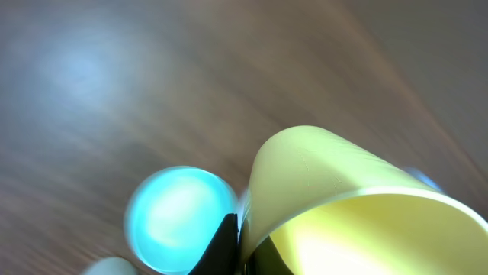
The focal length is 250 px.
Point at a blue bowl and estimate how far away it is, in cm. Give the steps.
Position in the image: (184, 199)
Opposite edges: (142, 260), (206, 172)
Size in pixels = √((206 - 142)² + (260 - 172)²) = 109 px
True size ≈ 12.9 cm
Depth = focal length × true size / size in pixels = 250 × 12.9 / 109 = 29.6 cm
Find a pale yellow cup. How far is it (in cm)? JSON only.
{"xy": [354, 220], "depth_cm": 11.5}
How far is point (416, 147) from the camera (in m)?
0.485
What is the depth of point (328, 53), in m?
0.416
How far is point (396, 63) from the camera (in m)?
0.471
